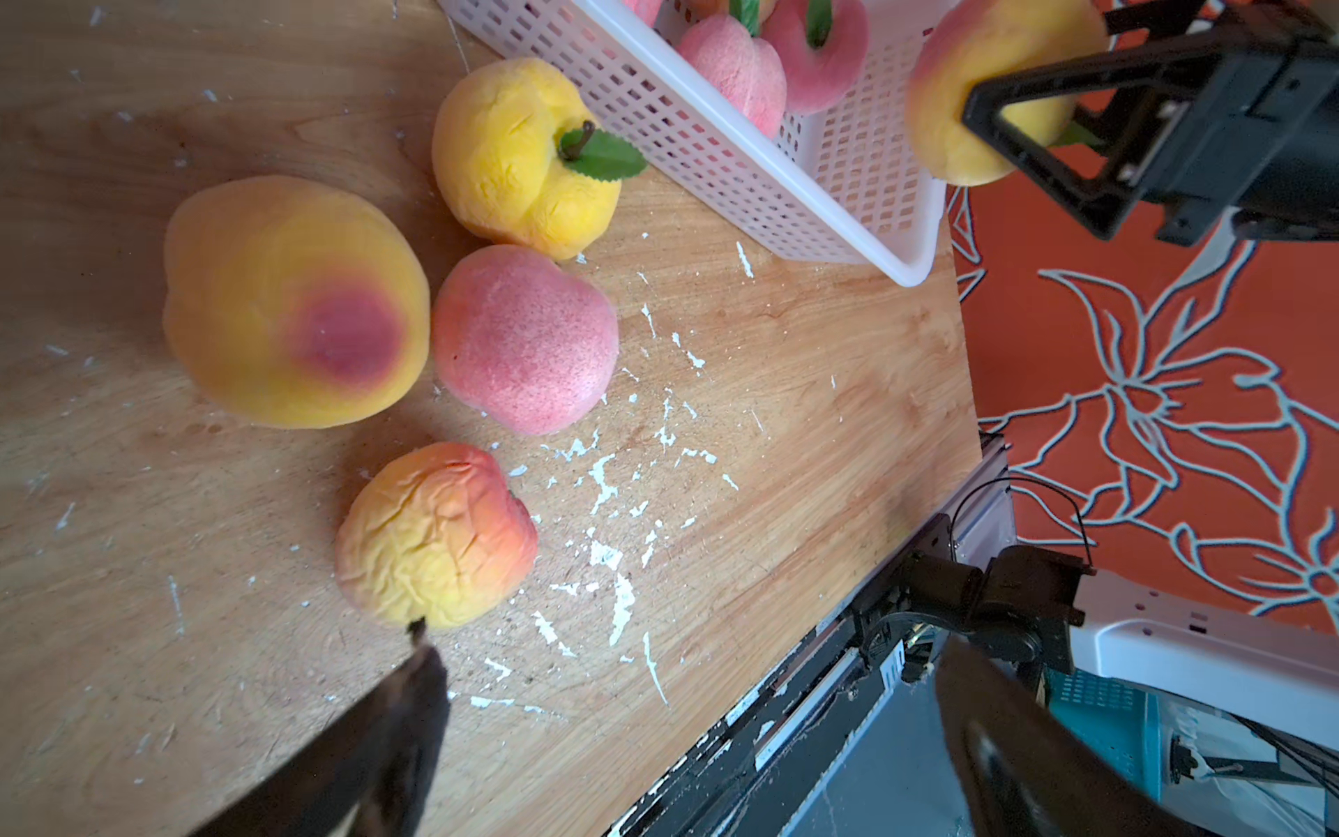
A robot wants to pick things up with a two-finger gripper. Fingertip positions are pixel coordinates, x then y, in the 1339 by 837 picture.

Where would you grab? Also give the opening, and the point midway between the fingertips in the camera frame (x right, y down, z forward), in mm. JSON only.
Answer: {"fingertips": [[333, 632], [517, 451]], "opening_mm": 90, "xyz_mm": [-100, 49, 194]}

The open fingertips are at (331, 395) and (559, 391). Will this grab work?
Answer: No

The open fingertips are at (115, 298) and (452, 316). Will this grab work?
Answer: Yes

